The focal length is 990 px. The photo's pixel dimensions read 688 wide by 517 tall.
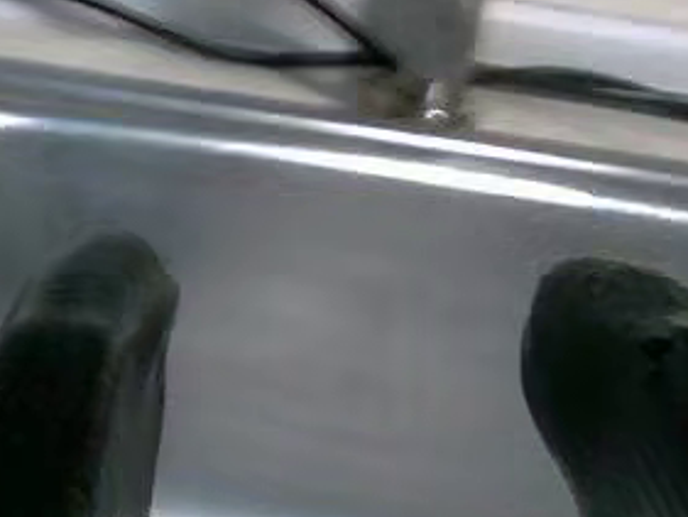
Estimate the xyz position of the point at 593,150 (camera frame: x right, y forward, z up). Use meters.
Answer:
(0.088, 0.356, 0.039)

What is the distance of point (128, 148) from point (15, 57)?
6.6cm

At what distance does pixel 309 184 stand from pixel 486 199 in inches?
2.34

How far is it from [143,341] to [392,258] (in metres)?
0.261

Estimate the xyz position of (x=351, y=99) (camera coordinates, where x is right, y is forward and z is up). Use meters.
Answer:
(0.002, 0.370, 0.060)

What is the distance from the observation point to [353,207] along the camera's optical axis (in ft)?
1.092

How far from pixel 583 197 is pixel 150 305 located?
27.1 cm

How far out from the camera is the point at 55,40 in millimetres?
368

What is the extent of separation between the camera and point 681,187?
348mm

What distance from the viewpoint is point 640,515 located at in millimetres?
80

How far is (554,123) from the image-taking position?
1.262ft

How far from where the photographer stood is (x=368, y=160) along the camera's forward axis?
1.083ft

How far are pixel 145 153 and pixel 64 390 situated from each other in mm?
260

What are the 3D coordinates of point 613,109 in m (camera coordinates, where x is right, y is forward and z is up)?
(0.109, 0.409, 0.061)

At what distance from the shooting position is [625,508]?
8.3 centimetres

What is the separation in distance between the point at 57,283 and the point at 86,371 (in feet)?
0.049

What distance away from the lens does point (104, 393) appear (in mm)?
69

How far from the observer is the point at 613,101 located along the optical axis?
40.7cm
